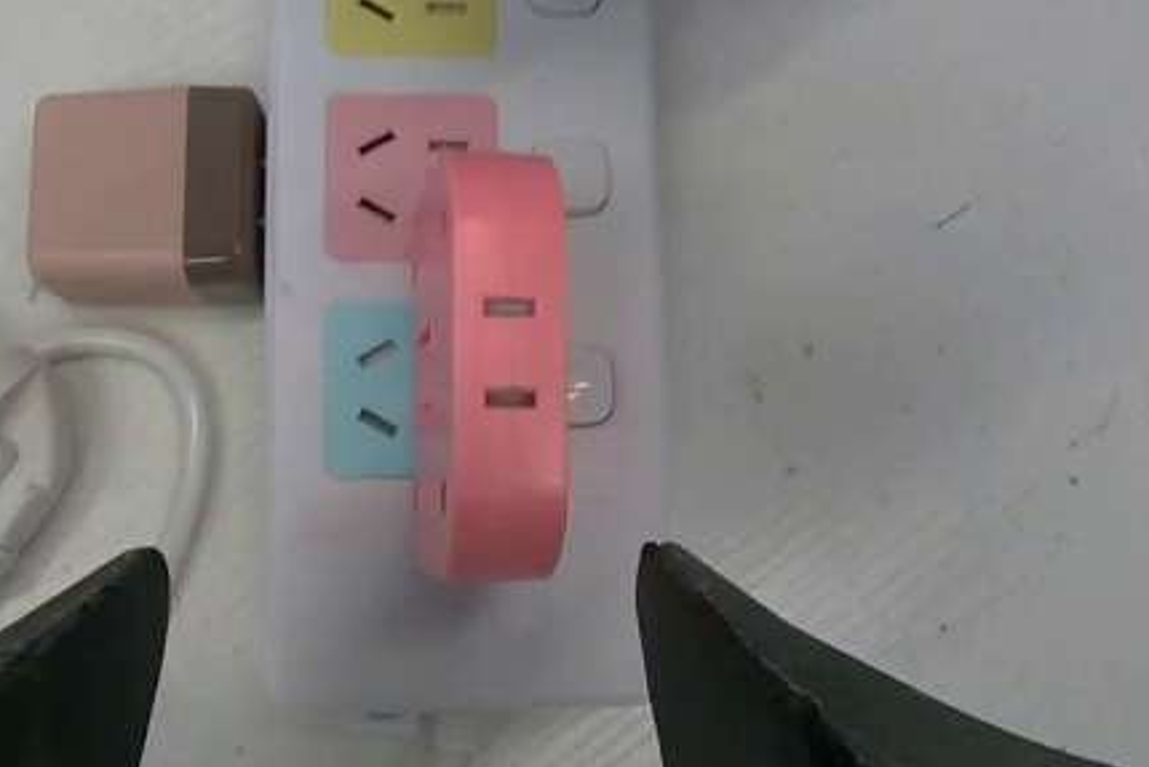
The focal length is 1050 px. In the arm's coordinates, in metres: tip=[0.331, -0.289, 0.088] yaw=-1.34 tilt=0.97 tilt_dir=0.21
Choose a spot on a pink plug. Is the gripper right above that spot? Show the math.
Pink plug: pixel (490, 501)
Spot straight below the gripper: (407, 556)
Gap right in the picture ≈ 0.012 m
Gap up in the picture ≈ 0.009 m
Picture right, in the arm's axes = (cos(yaw), sin(yaw)) = (cos(-1.34), sin(-1.34)) = (0.229, -0.973)
Picture up, in the arm's axes = (-sin(yaw), cos(yaw)) = (0.973, 0.229)
Move = gap right * picture right + gap up * picture up = 0.012 * (0.229, -0.973) + 0.009 * (0.973, 0.229) = (0.012, -0.010) m
Target = tip + move = (0.331, -0.289) + (0.012, -0.010) = (0.343, -0.299) m
Distance to move = sqrt(0.012^2 + (-0.010)^2) = 0.016 m
Lined up (within 0.02 m)? 0.016 < 0.02, so yes
